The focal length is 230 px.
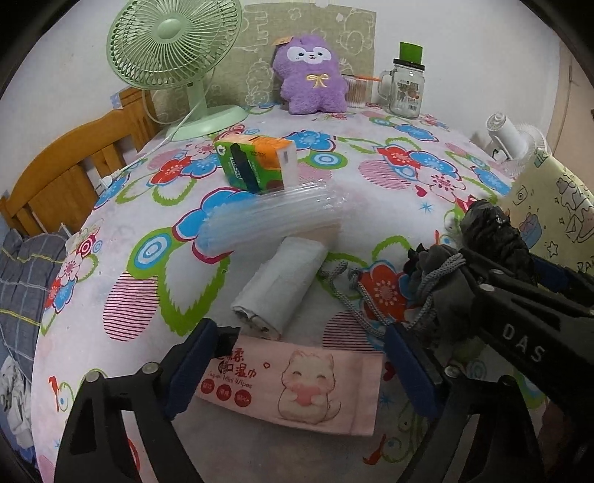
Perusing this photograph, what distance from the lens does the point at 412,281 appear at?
132 mm

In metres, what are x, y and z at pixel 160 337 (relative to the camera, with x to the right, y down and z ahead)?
(-0.086, 0.048, 0.117)

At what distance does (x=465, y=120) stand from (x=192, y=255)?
89.0 cm

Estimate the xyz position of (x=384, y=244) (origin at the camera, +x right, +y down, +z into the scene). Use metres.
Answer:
(0.062, -0.011, 0.160)

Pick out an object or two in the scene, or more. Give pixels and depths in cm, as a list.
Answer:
- pink wipes packet (293,383): 9.2 cm

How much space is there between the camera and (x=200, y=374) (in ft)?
0.268

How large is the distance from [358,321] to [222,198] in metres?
0.162

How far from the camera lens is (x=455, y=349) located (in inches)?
4.18

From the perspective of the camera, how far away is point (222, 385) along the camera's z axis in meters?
0.094

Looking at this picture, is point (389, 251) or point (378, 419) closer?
point (378, 419)

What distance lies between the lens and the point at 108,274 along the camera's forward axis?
0.485 ft

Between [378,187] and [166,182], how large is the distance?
0.242 meters

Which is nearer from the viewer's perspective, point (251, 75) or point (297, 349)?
point (297, 349)

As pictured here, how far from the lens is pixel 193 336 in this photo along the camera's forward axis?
0.285 feet

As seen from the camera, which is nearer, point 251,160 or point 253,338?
point 253,338

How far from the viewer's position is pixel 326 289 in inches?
5.44

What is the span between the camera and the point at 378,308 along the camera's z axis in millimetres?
128

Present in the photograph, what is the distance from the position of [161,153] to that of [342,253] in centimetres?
34.8
